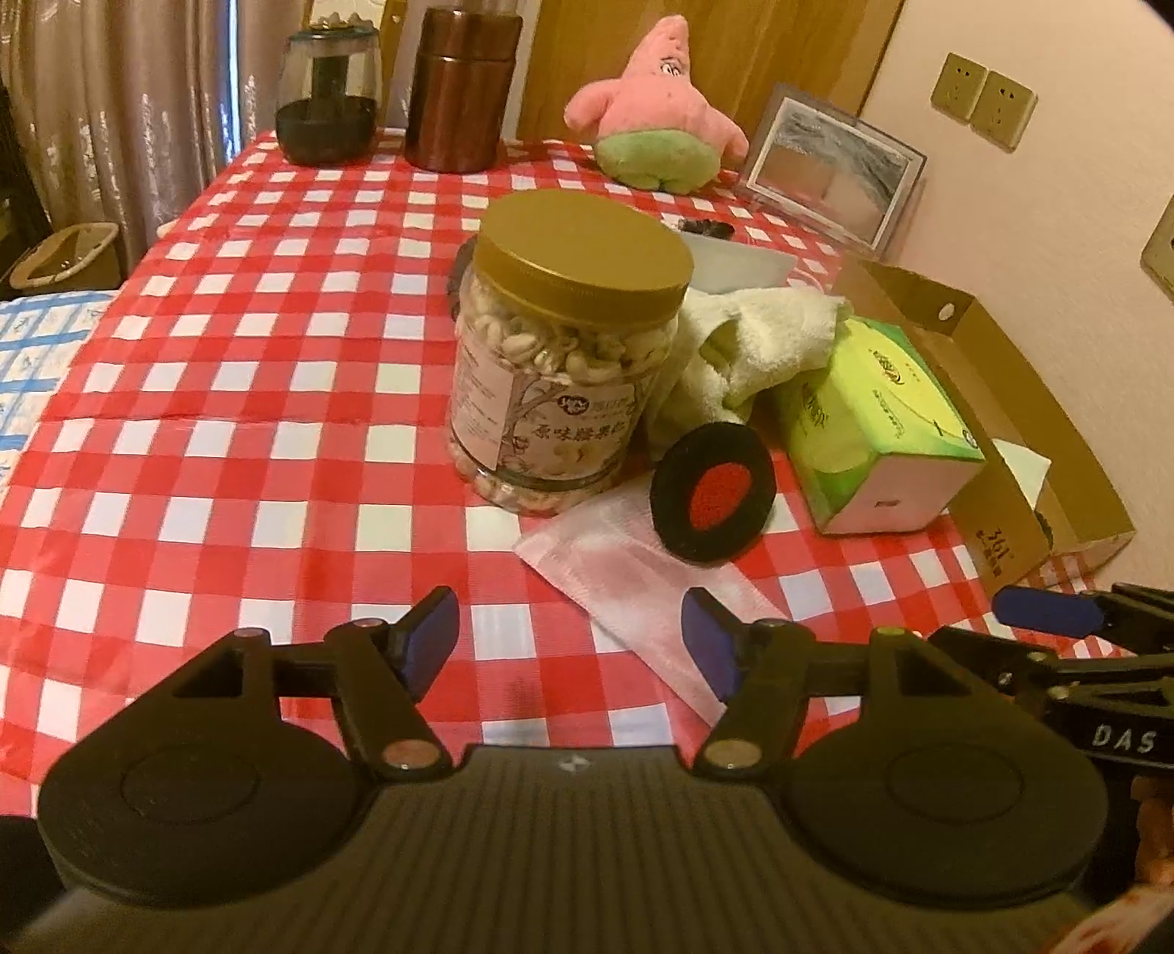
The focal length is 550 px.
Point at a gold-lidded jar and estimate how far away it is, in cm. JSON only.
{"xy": [572, 289], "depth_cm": 19.2}
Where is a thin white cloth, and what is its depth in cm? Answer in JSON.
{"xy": [601, 551], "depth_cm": 26.2}
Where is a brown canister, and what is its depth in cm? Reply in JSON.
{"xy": [467, 54], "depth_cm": 44.6}
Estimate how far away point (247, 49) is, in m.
0.98
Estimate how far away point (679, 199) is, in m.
0.60
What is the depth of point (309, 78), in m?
0.44
